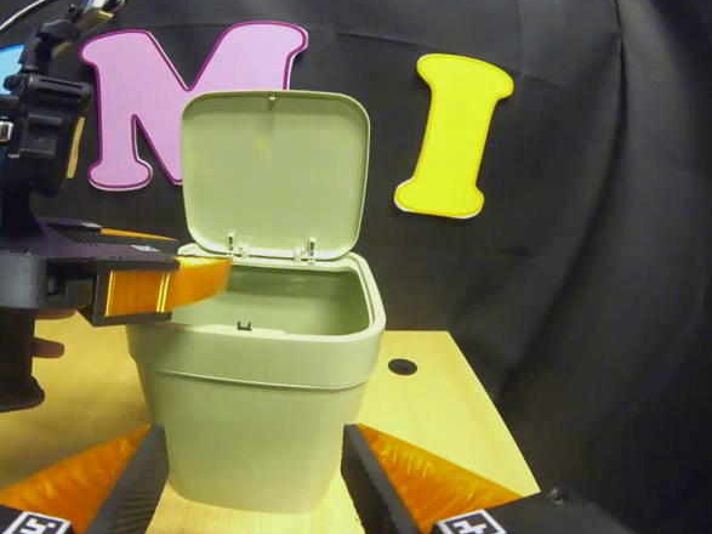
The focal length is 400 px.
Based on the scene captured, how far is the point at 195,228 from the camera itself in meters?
0.39

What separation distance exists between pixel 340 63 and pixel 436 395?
560 mm

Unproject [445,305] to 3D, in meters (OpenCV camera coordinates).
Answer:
(0.167, 0.077, 0.699)

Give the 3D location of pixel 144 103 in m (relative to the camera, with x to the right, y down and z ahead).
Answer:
(-0.284, -0.270, 0.449)

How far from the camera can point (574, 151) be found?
1.827 ft

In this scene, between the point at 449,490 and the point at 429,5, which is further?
the point at 429,5

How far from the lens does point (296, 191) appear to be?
1.230ft

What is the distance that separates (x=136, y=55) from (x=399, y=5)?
38.5cm

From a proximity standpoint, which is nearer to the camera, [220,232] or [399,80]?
[220,232]

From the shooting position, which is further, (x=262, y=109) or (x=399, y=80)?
(x=399, y=80)

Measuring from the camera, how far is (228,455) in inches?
11.30

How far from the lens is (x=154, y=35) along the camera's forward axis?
40.3 centimetres

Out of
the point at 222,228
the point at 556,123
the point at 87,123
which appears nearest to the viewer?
the point at 222,228

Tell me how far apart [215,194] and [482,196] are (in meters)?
0.41

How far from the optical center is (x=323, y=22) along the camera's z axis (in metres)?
0.44

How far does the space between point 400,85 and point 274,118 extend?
247 millimetres

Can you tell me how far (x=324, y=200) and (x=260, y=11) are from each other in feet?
1.10

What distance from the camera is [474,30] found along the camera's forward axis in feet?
1.49

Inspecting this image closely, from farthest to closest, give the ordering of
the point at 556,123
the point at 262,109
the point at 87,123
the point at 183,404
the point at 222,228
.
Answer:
the point at 556,123 > the point at 87,123 > the point at 222,228 > the point at 262,109 > the point at 183,404

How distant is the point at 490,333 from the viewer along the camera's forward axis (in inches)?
28.88

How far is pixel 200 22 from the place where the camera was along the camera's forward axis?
0.41 metres

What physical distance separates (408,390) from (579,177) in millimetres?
493

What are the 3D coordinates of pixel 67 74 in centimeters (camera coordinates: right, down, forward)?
(-40.9, -34.4, 39.8)
